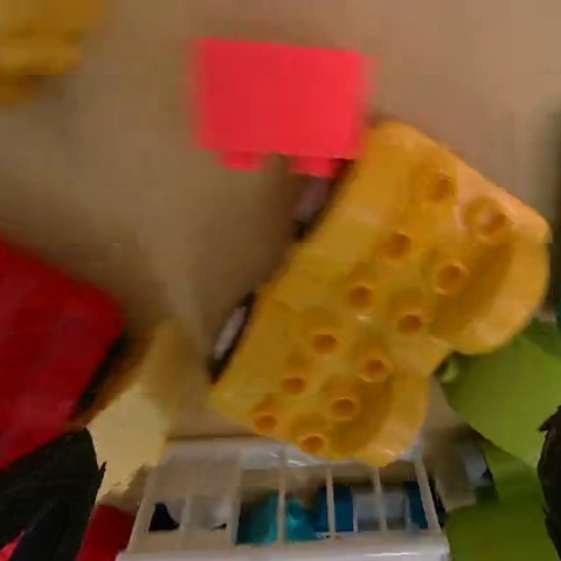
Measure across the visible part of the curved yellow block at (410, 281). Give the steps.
Physical size ≈ 9.0 cm
Endpoints: (299, 446), (482, 177)
Size in pixels = √((482 - 299)² + (446 - 177)²) = 325 px
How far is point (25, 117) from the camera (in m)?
0.116
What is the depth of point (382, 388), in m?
0.128
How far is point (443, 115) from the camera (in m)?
0.118
